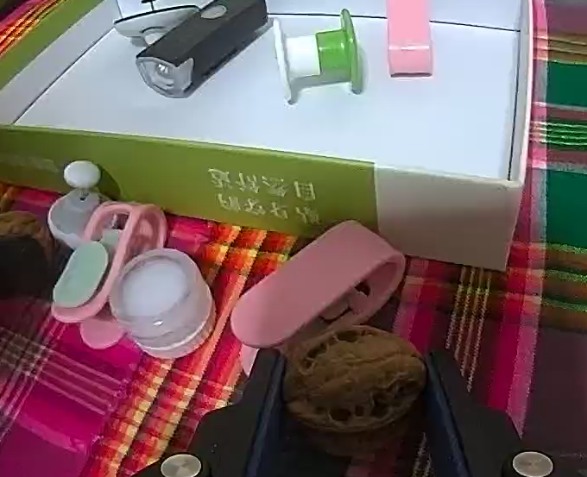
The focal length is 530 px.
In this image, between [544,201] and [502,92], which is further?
[502,92]

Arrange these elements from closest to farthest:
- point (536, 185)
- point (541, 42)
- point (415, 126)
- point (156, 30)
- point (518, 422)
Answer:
1. point (518, 422)
2. point (536, 185)
3. point (415, 126)
4. point (541, 42)
5. point (156, 30)

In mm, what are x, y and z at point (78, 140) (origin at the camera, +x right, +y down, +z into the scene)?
(-73, -32, 166)

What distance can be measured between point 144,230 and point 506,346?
11.1 centimetres

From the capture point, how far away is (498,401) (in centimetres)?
12.2

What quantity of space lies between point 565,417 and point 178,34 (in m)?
0.215

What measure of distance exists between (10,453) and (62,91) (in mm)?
191

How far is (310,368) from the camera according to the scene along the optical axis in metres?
0.109

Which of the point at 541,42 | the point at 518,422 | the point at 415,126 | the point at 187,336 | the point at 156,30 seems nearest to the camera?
the point at 518,422

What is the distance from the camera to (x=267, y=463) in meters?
0.089

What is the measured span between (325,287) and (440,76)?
0.124 meters

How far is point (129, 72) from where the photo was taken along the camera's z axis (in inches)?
10.03

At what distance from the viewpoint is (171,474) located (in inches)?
3.05

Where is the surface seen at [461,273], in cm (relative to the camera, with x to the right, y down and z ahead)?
(4.8, 1.0, 14.7)

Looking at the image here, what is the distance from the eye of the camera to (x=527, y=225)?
0.504ft

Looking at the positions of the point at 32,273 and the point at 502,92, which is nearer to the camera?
the point at 32,273

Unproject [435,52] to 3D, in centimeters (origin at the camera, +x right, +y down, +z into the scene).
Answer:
(6.2, -8.3, 22.1)

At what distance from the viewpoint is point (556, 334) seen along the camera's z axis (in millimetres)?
129

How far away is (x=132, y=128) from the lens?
0.221 metres

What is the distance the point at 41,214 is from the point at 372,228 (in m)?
0.134

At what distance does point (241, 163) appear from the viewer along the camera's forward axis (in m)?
0.147

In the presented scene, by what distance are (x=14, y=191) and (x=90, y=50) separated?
0.375ft

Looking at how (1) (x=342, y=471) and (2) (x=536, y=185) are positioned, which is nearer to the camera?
(1) (x=342, y=471)
